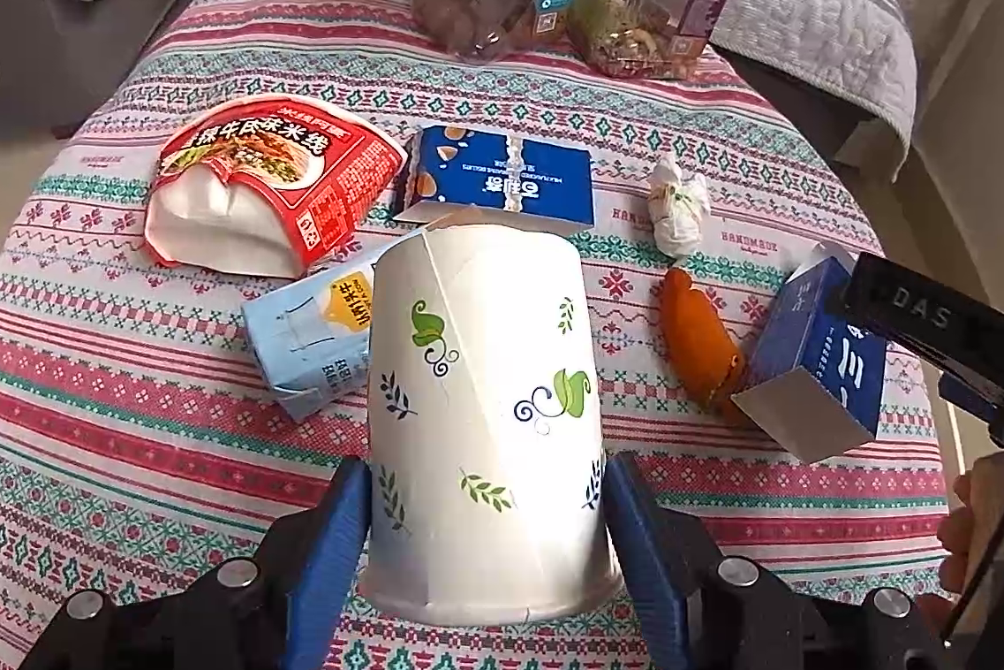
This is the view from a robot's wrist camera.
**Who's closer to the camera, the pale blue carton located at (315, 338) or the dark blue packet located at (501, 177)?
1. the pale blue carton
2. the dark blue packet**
1

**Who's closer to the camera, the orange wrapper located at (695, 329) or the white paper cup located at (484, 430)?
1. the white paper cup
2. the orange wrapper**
1

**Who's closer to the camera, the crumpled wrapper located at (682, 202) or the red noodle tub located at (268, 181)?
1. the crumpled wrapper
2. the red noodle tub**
2

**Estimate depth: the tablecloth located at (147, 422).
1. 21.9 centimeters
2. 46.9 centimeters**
1

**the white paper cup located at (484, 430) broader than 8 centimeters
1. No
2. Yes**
1

